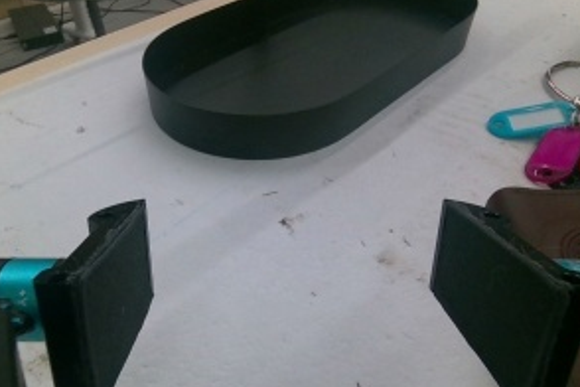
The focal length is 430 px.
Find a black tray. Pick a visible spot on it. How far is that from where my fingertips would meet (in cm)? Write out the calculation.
Where the fingertips would meet: at (291, 251), depth: about 11.4 cm
Black tray: at (273, 72), depth: about 32.3 cm
Ahead = object depth - fingertip depth = 32.3 - 11.4 = 20.9 cm
Right of the fingertips: about 0.4 cm
Down from the fingertips: about -12.2 cm
Total distance = sqrt(ahead^2 + right^2 + down^2) = sqrt(20.9^2 + 0.4^2 + (-12.2)^2) = 24.2 cm
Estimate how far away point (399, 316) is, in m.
0.18
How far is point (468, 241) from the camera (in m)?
0.09
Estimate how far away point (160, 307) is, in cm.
18.3
